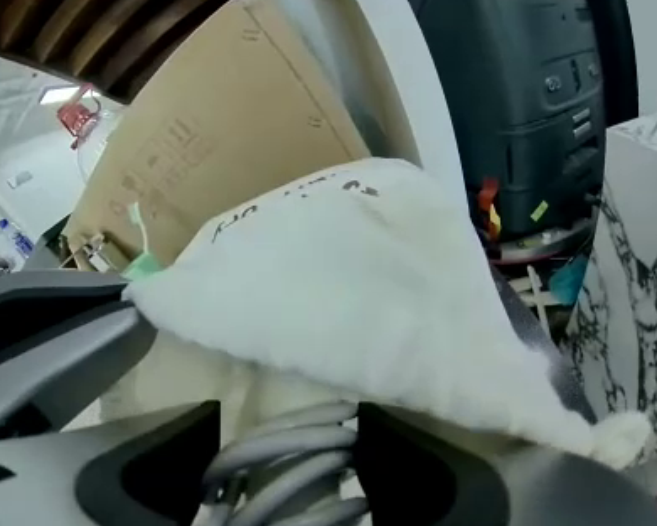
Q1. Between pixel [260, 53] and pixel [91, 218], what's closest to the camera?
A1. Pixel [260, 53].

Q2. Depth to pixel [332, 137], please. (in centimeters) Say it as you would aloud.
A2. Thirty-one centimetres.

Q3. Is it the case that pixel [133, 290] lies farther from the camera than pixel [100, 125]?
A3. No.

